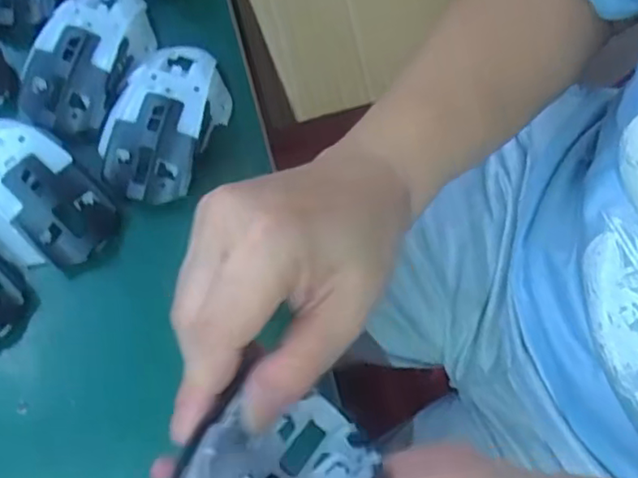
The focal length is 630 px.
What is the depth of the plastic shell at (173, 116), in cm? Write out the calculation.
Edge pixels: (206, 51), (123, 195)
Real span ~ 10.8 cm
Apparent span = sqrt((206 - 123)**2 + (195 - 51)**2) = 166 px
Depth = focal length * real span / apparent span = 630 * 10.8 / 166 = 41.0 cm
